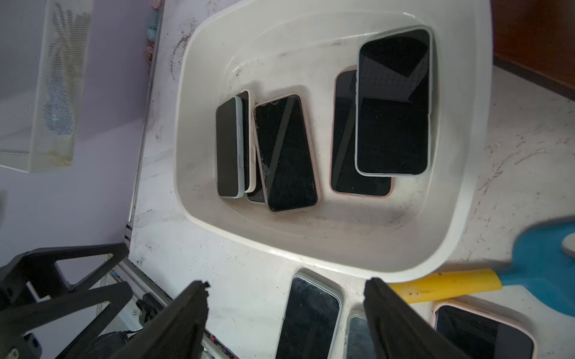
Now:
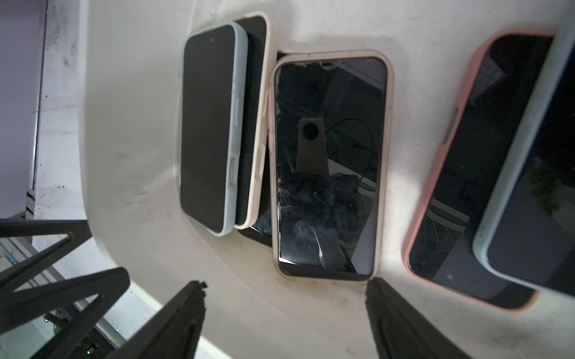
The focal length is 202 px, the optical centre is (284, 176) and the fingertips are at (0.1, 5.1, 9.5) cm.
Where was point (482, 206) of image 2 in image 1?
[352, 142]
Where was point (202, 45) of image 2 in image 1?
[223, 109]
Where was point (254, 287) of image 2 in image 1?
[258, 222]
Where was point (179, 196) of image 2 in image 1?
[217, 188]
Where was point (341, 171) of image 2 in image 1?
[290, 148]
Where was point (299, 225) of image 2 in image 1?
[275, 181]
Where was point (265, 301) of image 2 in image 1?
[264, 225]
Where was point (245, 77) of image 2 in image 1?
[242, 116]
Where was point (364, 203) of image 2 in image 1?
[304, 162]
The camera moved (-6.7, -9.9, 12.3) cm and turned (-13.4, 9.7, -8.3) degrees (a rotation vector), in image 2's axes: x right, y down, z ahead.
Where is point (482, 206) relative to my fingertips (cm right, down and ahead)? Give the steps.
Match in image 1: (352, 142)
Lens distortion: small
Corrected for the turn = (352, 142) rotated by (13.4, -9.7, 8.3) degrees = (326, 102)
Disparity in x = 326 - 482 = -156 px
Pixels from centre = 326 - 284 = 42 px
Depth = (focal length * move right - pixels from centre * move ahead) / disparity = (202 * (-6.7) - 42 * 12.3) / (-156) = (-1353.4 - 516.6) / (-156) = -1870 / (-156) = 12.0 cm
Right of the camera: about 11.8 cm
Down from the camera: about 1.6 cm
From the fingertips = (right, down, depth) - fingertips = (11.8, 1.6, 12.0) - (0.1, 5.1, 9.5) = (11.7, -3.5, 2.5) cm
Is that point where the fingertips would close? no
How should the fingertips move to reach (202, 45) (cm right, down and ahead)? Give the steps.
Match in image 1: (223, 109)
Lens distortion: small
Corrected for the turn = (223, 109) rotated by (13.4, -9.7, 8.3) degrees = (189, 31)
Disparity in y = 31 - 45 = -14 px
Pixels from centre = 31 - 176 = -145 px
Depth = (focal length * move down - pixels from centre * move ahead) / disparity = (202 * (-9.9) - (-145) * 12.3) / (-14) = (-1999.8 - (-1783.5)) / (-14) = -216.3 / (-14) = 15.5 cm
Right of the camera: about -6.3 cm
Down from the camera: about -9.4 cm
From the fingertips = (right, down, depth) - fingertips = (-6.3, -9.4, 15.5) - (0.1, 5.1, 9.5) = (-6.4, -14.5, 6.0) cm
Is that point where the fingertips would close? no
